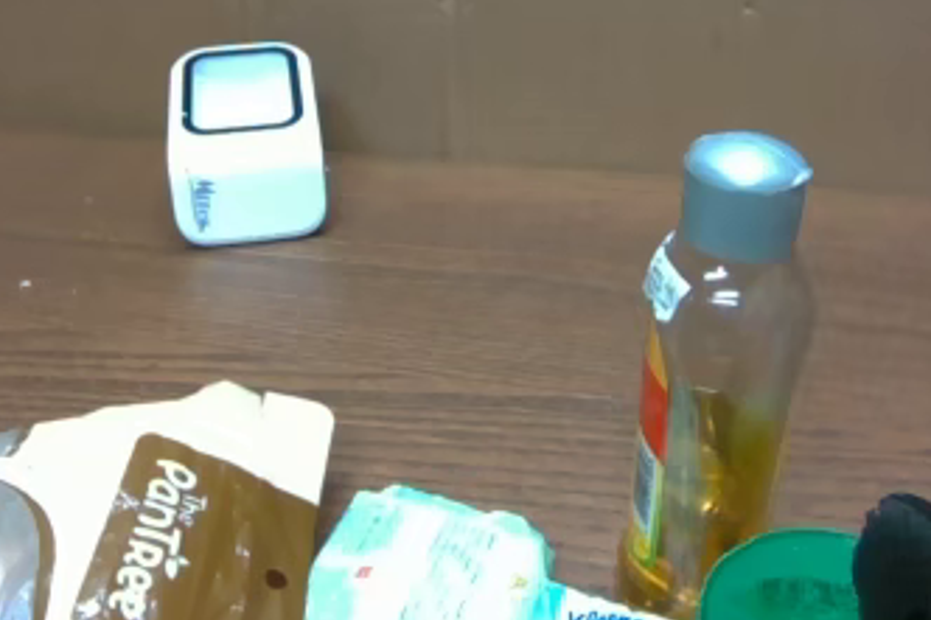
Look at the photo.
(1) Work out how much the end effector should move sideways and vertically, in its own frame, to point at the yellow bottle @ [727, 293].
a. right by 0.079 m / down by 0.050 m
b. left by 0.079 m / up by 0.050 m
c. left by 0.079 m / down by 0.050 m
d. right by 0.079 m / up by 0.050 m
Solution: a.
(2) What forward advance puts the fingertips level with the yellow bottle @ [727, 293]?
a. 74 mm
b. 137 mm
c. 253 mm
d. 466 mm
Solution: b.
